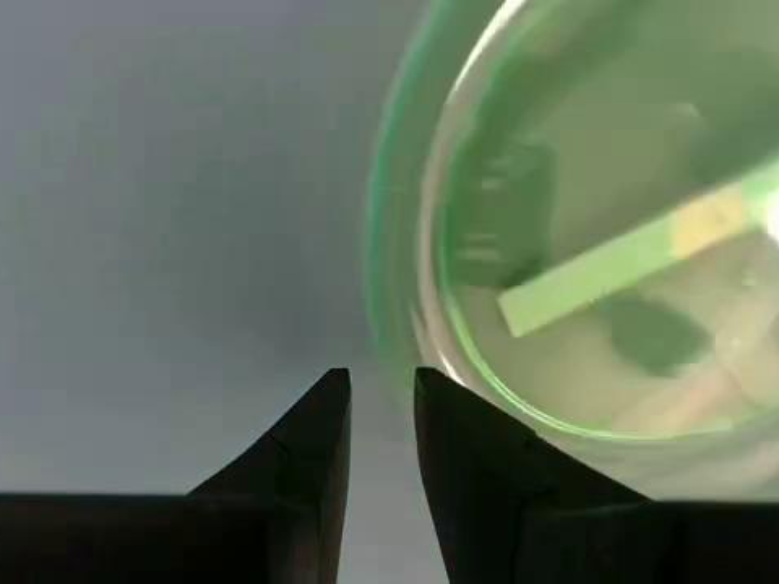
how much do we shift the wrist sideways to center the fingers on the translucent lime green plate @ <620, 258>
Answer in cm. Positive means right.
5.9
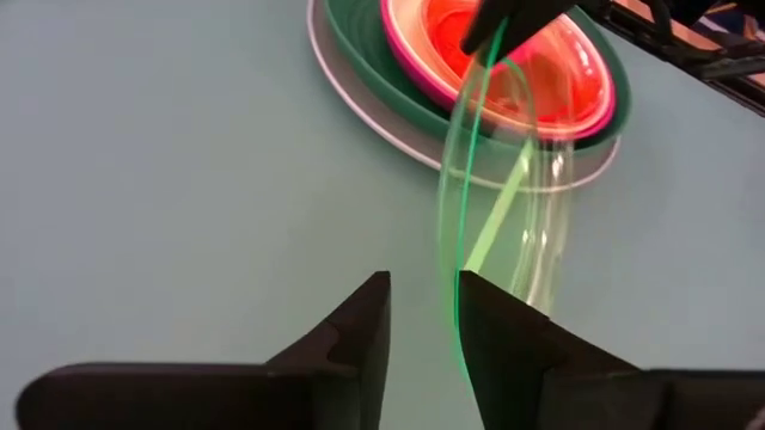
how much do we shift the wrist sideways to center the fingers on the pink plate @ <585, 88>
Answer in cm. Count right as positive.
13.9
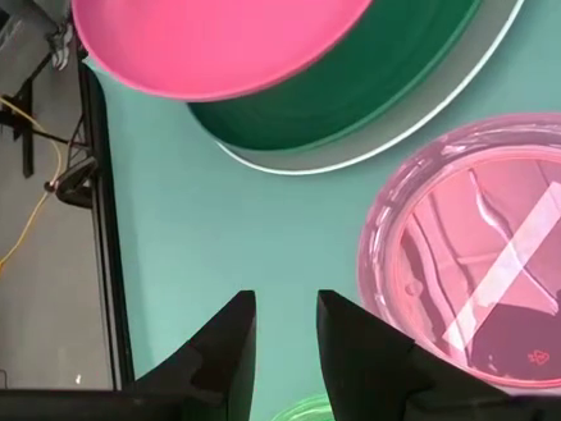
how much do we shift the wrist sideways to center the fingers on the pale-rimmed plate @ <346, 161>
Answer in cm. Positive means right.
5.4
